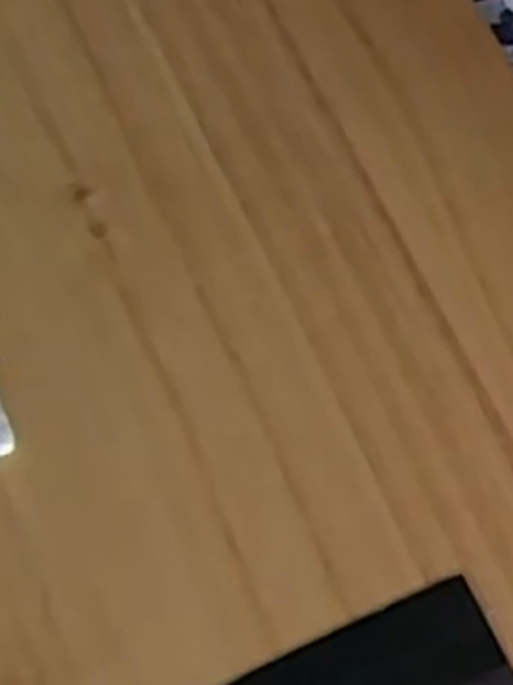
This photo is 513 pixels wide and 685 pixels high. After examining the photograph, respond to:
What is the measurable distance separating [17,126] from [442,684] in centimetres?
14.8

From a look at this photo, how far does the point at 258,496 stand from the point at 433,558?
0.04 meters

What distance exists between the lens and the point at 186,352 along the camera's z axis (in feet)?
0.81

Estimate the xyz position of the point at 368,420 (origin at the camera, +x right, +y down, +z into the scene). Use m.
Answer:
(0.023, 0.016, 0.240)

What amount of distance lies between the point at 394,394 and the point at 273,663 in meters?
0.06

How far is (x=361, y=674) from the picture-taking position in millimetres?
224

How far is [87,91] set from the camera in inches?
10.62

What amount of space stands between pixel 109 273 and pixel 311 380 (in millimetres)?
49

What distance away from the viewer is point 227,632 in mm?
228

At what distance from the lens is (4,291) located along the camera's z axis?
25.2 cm

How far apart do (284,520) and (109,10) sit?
12.5 cm

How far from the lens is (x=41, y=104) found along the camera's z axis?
0.27 meters

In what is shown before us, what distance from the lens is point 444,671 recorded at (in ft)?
0.73

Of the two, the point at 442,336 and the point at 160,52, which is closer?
the point at 442,336

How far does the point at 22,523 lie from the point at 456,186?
4.51 inches

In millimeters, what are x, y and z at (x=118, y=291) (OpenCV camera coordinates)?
(-29, -10, 253)

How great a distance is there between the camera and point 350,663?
225mm

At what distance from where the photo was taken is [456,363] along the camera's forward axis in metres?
0.24

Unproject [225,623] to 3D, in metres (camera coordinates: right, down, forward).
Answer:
(-0.006, 0.054, 0.228)

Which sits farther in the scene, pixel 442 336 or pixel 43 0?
pixel 43 0
